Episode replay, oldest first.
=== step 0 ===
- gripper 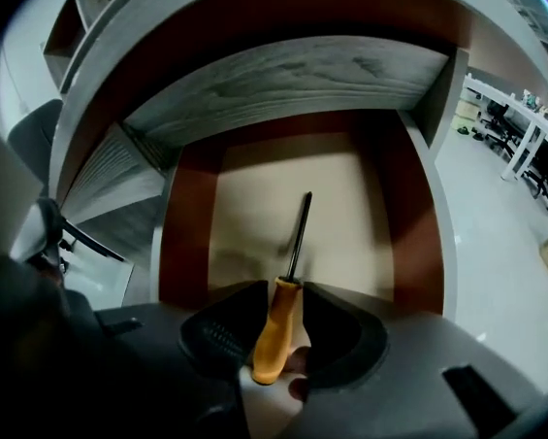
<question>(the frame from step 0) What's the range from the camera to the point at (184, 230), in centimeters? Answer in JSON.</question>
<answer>{"result_cm": 11.7}</answer>
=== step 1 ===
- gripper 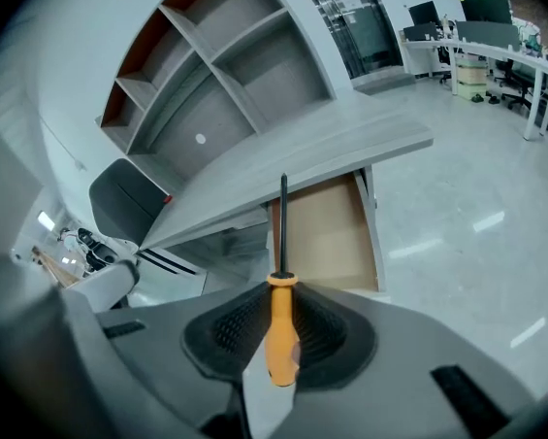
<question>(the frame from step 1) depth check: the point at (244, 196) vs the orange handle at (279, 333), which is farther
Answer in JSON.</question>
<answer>{"result": "point at (244, 196)"}</answer>
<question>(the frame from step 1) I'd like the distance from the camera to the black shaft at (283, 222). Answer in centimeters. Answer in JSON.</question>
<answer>{"result_cm": 11.7}</answer>
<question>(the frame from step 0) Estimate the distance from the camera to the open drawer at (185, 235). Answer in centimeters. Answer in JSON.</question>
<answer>{"result_cm": 11.8}</answer>
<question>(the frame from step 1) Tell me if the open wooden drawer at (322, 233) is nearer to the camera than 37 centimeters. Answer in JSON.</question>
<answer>{"result": true}</answer>
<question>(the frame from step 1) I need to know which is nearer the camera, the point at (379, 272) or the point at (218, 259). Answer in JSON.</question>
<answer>{"result": "point at (379, 272)"}</answer>
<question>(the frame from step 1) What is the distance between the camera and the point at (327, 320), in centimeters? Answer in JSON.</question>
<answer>{"result_cm": 6.5}</answer>
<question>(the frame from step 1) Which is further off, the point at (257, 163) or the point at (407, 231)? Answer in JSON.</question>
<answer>{"result": "point at (407, 231)"}</answer>
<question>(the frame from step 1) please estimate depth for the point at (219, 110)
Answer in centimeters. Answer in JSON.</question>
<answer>{"result_cm": 48.4}</answer>
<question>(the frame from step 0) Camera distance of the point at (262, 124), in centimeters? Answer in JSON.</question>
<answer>{"result_cm": 14.0}</answer>
